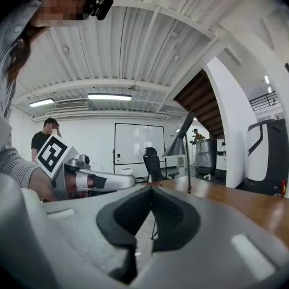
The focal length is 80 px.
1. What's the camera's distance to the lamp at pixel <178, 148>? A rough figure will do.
0.4 m
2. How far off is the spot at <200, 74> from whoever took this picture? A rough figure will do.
1.4 m
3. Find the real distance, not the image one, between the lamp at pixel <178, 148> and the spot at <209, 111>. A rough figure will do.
2.8 m
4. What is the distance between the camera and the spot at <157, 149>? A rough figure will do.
2.1 m
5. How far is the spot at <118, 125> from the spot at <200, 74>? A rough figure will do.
2.3 m
